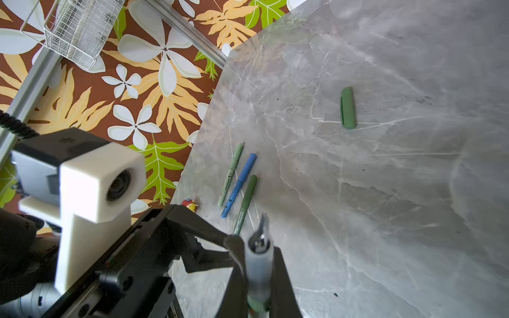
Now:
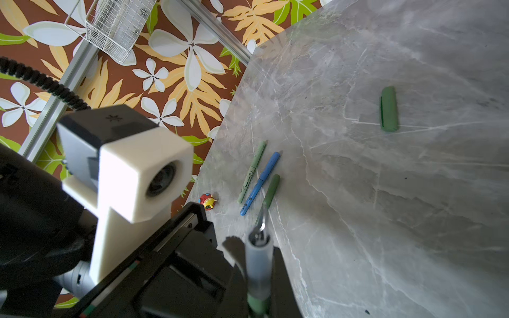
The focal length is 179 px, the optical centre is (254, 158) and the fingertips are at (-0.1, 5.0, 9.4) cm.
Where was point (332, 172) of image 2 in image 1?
[303, 169]
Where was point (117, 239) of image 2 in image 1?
[83, 242]
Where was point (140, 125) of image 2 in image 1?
[93, 144]
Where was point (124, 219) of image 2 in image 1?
[88, 221]
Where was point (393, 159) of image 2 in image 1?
[353, 153]
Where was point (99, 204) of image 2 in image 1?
[62, 214]
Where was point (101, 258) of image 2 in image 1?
[68, 264]
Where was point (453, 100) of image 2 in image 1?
[398, 98]
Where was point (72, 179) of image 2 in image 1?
[29, 199]
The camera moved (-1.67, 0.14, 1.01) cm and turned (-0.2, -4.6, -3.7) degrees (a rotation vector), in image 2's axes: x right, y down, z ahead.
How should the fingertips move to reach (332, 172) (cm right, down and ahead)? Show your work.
In image 1: (303, 169)
Lens distortion: small
With the camera's turn undone = (303, 169) rotated by (0.2, 4.6, 3.7) degrees = (318, 172)
Disparity in x = 318 - 332 = -14 px
Pixels from centre = 318 - 254 = 64 px
Depth = (focal length * move right - pixels from centre * move ahead) / disparity = (179 * (-1.67) - 64 * 1.01) / (-14) = (-298.93 - 64.64) / (-14) = -363.57 / (-14) = 26.0 cm
Right of the camera = (x - centre x) * depth / focal length = (332 - 254) * 26.0 / 179 = 11.3 cm
Down from the camera = (y - centre y) * depth / focal length = (172 - 158) * 26.0 / 179 = 2.0 cm
Offset = (right, down, depth) - fingertips = (11.3, 2.0, 26.0) - (-0.1, 5.0, 9.4) = (11.4, -3.0, 16.6) cm
Would closing now pinch that exact spot? no
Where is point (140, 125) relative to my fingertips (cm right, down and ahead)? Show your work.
In image 1: (93, 144)
Lens distortion: small
With the camera's turn undone = (93, 144) rotated by (0.2, 4.6, 3.7) degrees = (118, 135)
Disparity in x = 118 - 140 = -22 px
Pixels from centre = 118 - 254 = -136 px
Depth = (focal length * move right - pixels from centre * move ahead) / disparity = (179 * (-1.67) - (-136) * 1.01) / (-22) = (-298.93 - (-137.36)) / (-22) = -161.57 / (-22) = 7.3 cm
Right of the camera = (x - centre x) * depth / focal length = (140 - 254) * 7.3 / 179 = -4.6 cm
Down from the camera = (y - centre y) * depth / focal length = (125 - 158) * 7.3 / 179 = -1.3 cm
Offset = (right, down, depth) - fingertips = (-4.6, -1.3, 7.3) - (-0.1, 5.0, 9.4) = (-4.5, -6.3, -2.1) cm
Would closing now pinch that exact spot? no
